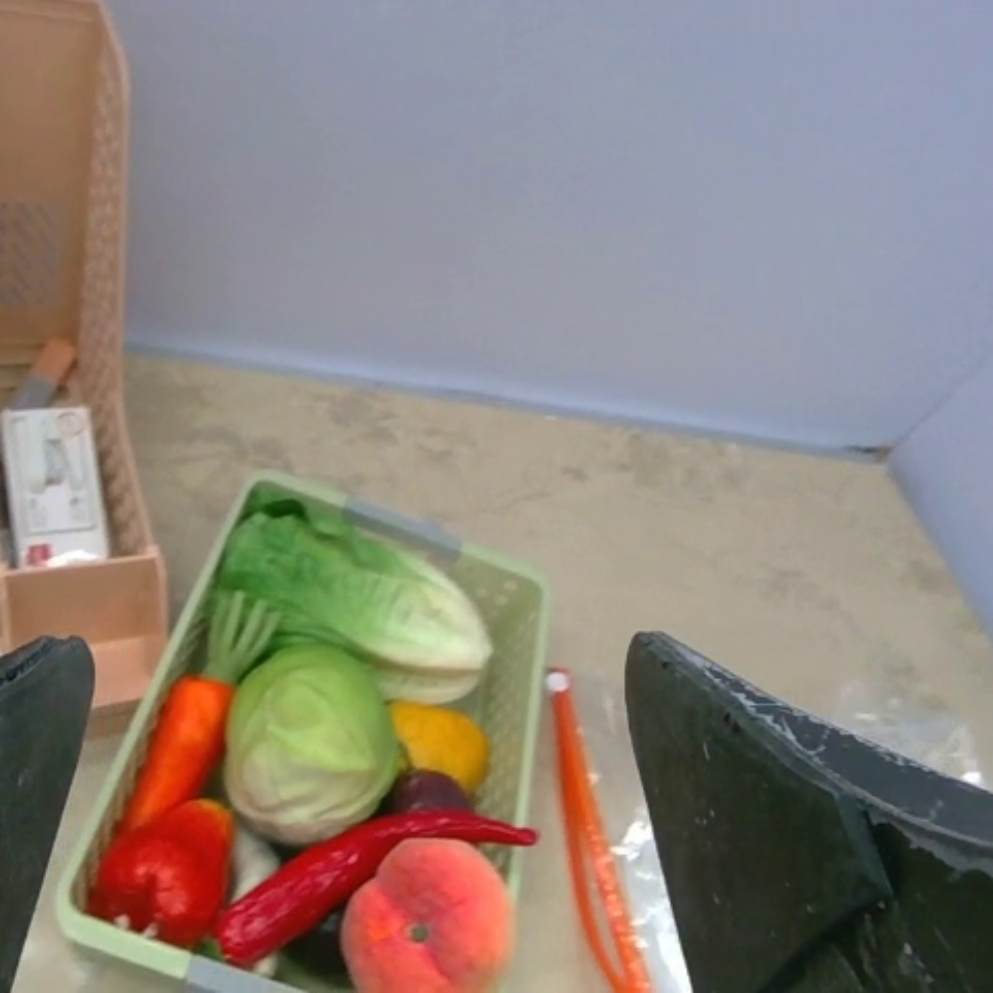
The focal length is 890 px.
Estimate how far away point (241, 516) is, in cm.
54.4
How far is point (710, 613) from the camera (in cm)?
73.1
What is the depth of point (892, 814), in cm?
7.6
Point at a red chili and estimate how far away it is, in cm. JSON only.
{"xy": [325, 874], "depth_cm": 41.4}
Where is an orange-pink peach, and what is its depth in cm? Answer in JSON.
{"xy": [429, 925], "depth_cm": 38.4}
